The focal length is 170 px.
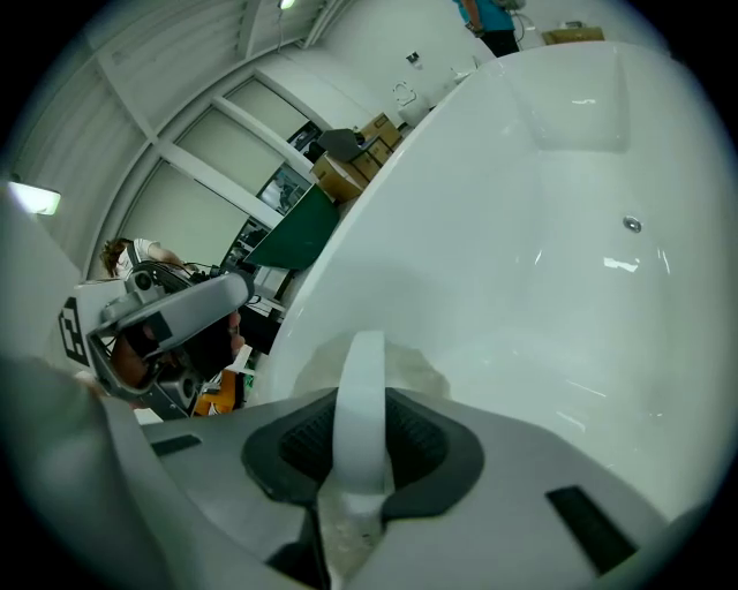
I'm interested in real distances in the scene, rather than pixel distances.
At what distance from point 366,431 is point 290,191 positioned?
114.83 inches

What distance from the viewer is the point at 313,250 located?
1914 millimetres

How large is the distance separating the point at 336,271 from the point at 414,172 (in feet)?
0.534

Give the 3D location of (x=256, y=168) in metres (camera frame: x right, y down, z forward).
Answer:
(-1.481, -1.772, 1.737)

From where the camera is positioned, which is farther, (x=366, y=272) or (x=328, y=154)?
(x=328, y=154)

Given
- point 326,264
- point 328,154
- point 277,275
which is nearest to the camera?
point 326,264

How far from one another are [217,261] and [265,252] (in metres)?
0.829

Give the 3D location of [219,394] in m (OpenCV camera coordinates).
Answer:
(-1.814, 1.118, 1.595)

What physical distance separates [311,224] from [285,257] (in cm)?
48.7

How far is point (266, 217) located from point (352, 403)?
98.84 inches

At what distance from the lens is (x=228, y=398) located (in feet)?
5.528

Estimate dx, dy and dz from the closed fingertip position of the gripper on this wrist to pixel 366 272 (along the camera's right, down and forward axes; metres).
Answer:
(0.004, -0.085, 0.074)

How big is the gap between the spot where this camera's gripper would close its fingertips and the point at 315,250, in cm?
203.2

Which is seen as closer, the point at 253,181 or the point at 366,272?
the point at 366,272

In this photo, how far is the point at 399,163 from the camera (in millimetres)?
176

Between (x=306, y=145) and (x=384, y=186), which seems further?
(x=306, y=145)

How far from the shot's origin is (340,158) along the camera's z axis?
1560 millimetres

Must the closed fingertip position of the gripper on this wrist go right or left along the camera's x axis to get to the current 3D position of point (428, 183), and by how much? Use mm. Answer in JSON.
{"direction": "right", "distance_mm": 86}

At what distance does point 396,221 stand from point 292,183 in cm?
280.8

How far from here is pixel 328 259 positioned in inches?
6.29

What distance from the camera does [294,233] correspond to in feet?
5.636

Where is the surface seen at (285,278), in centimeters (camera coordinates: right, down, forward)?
(-116.5, -34.3, 229.3)

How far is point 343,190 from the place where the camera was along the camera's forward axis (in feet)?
6.493

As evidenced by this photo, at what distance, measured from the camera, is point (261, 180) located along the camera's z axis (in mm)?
1829

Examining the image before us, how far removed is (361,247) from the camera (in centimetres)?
17.2

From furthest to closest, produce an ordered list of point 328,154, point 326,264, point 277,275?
point 277,275 > point 328,154 > point 326,264
